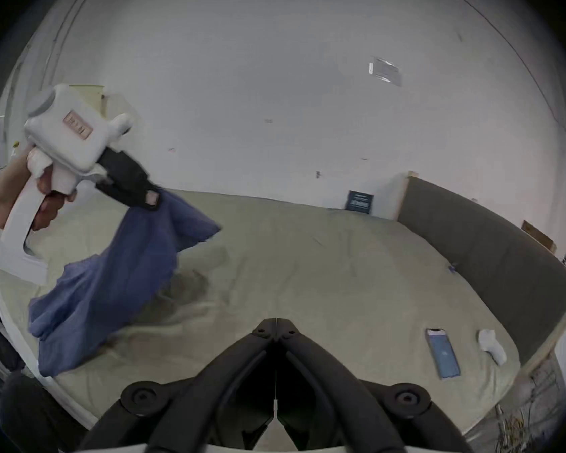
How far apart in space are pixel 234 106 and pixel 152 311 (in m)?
1.12

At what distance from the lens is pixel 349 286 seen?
47.0 cm

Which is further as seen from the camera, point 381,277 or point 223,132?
point 223,132

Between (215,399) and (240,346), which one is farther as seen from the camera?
(240,346)

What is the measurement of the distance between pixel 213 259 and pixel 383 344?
18.37 inches

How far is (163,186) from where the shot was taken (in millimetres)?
1173

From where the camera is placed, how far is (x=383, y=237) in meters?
0.79

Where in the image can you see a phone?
[443, 353]

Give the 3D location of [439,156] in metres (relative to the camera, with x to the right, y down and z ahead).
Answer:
(1.132, -0.522, 1.023)

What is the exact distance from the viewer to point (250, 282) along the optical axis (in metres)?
0.44

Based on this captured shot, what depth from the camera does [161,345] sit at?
0.25 meters

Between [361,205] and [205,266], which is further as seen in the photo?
[361,205]

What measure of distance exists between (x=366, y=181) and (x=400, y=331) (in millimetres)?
992

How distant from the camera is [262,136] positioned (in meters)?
1.05

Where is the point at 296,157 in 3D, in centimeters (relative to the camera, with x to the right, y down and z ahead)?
(7.9, -41.6, 109.8)

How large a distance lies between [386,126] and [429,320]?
1106 millimetres

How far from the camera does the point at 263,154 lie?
109.6 centimetres

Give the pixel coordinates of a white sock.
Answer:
[492, 344]

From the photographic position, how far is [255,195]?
1197mm
